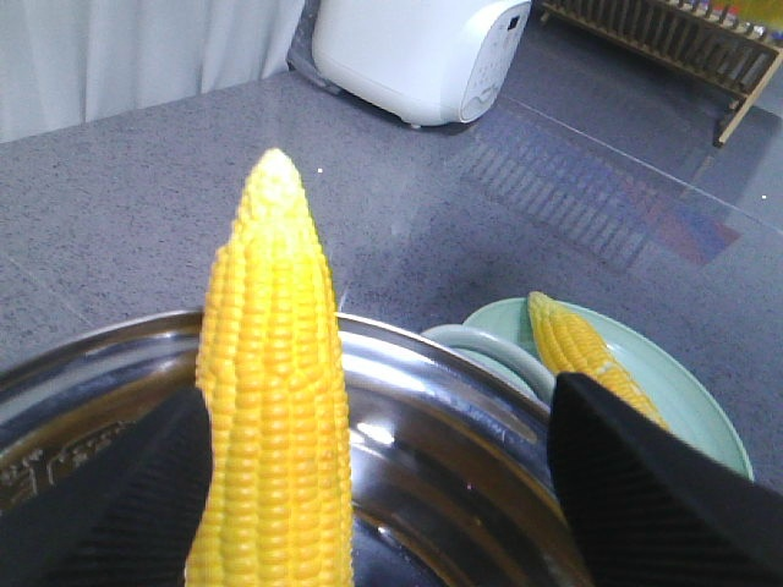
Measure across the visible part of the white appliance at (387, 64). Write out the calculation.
Actual size ≈ 22.8 cm
Edges: (315, 64), (510, 64)
Size in the image = 510 − 315 = 195 px
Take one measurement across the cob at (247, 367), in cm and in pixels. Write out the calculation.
Actual size ≈ 4.0 cm
Edges: (196, 367), (341, 367)
Size in the image = 341 − 196 = 145 px
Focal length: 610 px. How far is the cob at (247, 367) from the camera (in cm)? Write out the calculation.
Distance = focal length × actual size / size in the image = 610 × 4.0 / 145 = 16.8 cm
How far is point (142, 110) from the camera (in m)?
0.572
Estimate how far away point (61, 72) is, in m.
0.498
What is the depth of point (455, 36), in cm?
61.4
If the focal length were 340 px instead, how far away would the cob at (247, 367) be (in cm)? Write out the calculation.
Distance = focal length × actual size / size in the image = 340 × 4.0 / 145 = 9.4 cm
